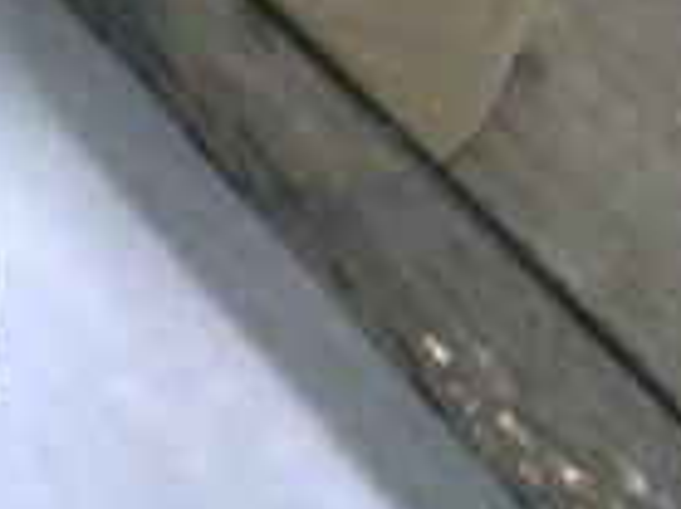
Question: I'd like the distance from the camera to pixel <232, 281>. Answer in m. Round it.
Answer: It's 0.23 meters away.

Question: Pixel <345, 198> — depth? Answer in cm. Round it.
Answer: That's 19 centimeters.

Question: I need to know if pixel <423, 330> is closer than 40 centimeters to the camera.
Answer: yes

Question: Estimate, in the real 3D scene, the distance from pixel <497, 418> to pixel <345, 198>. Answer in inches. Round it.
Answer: ~2 inches

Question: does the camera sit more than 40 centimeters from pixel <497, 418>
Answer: no

